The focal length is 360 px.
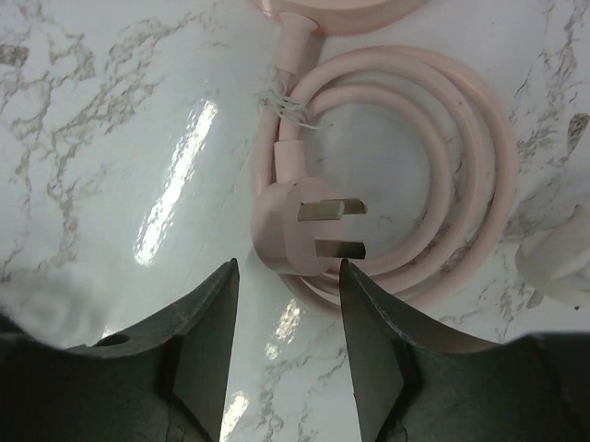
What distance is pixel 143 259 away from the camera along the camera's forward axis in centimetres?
16.8

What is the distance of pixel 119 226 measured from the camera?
165mm

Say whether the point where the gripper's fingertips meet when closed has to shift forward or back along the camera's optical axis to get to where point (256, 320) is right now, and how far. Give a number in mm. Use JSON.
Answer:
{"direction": "forward", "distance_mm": 23}

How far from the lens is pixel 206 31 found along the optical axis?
14.3 centimetres

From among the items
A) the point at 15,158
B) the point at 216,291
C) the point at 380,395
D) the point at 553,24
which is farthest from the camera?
the point at 15,158

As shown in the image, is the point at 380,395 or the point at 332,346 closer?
the point at 380,395

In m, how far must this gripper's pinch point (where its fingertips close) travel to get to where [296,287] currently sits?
0.007

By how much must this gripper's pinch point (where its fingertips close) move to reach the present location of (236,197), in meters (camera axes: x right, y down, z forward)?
(-0.023, -0.031, 0.009)

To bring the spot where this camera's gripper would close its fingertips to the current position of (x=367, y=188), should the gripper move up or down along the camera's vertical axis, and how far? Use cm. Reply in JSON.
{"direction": "up", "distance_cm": 3.5}

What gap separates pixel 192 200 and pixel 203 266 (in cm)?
3.1

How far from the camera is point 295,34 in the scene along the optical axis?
14.0cm

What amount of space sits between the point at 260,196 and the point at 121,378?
0.095 metres

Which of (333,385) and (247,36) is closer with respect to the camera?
(247,36)

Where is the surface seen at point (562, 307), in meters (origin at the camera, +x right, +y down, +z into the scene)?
(0.121, 0.038, 0.159)

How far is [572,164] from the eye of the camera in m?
0.145

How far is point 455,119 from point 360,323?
9.4 cm

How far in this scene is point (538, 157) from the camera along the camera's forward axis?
14.6 centimetres

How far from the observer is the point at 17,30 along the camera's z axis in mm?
148

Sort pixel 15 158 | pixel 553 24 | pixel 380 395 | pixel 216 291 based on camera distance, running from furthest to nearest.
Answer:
pixel 15 158, pixel 553 24, pixel 216 291, pixel 380 395

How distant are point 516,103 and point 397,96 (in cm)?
4.7

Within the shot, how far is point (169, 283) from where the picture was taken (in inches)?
6.71

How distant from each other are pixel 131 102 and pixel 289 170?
0.075 metres

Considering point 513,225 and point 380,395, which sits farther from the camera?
point 513,225

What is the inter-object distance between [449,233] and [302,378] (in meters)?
0.099

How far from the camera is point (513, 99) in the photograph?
141 millimetres

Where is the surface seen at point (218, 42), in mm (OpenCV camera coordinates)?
(-30, -72, 144)

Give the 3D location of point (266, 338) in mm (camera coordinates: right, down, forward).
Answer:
(-13, 56, 174)
